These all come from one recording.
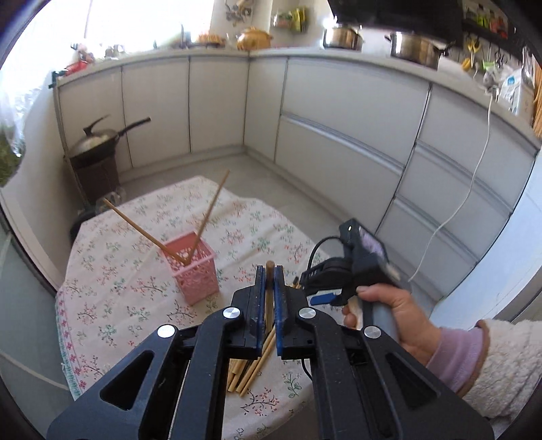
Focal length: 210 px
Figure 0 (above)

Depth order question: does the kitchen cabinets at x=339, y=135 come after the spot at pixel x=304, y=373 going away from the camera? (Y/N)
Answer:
Y
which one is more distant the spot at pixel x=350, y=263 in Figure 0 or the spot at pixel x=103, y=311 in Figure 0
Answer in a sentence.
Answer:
I'd go with the spot at pixel x=103, y=311 in Figure 0.
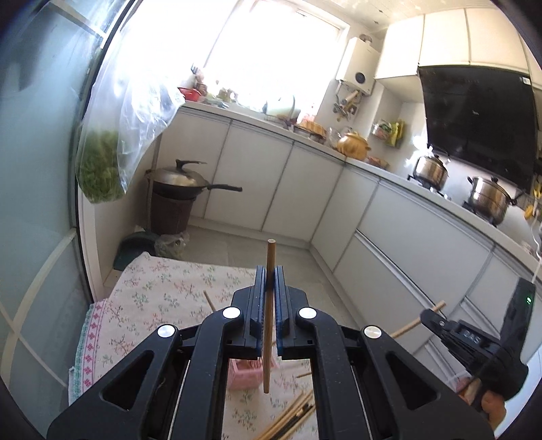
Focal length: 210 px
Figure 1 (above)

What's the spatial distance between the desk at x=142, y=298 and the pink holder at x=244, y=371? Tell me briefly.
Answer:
Just about 12.5 inches.
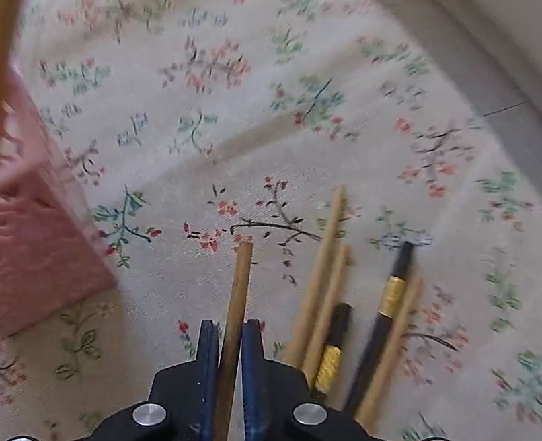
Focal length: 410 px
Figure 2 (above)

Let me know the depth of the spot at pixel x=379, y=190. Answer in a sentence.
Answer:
I'd say 8.6 inches.
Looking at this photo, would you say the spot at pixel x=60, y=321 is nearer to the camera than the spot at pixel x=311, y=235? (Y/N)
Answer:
Y
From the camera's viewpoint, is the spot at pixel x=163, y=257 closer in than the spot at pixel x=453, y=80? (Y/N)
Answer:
Y
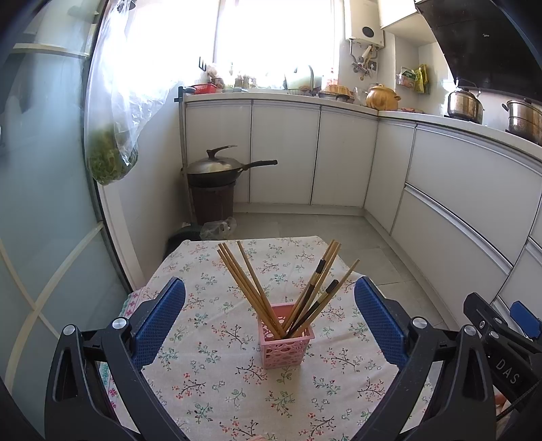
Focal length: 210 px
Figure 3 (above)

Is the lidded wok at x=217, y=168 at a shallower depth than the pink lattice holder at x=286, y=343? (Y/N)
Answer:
N
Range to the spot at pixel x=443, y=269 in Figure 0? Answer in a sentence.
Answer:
That's 22.5 inches.
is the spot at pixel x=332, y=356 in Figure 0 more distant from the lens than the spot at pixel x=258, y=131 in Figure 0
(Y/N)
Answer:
N
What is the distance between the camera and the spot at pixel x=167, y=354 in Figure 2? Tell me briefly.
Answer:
Maybe 6.8 inches.
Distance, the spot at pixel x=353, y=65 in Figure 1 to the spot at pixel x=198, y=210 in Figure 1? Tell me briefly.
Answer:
About 71.1 inches.
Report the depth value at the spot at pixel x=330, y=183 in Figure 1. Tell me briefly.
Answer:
Roughly 55.3 inches from the viewpoint.
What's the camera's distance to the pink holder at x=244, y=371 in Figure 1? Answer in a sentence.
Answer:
The camera is 10.9 inches from the pink holder at x=244, y=371 in Figure 1.
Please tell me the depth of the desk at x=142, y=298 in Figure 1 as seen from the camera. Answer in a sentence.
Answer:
It's about 16.7 inches away.
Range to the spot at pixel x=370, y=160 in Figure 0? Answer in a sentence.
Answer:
That's 28.5 inches.
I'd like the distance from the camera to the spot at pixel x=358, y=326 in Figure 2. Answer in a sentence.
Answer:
I'd say 7.3 inches.
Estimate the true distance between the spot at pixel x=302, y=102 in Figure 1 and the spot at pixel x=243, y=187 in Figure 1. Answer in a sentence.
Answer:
The distance is about 40.9 inches.
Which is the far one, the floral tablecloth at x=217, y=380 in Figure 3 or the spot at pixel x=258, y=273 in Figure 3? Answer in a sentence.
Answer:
The spot at pixel x=258, y=273 in Figure 3 is the more distant one.
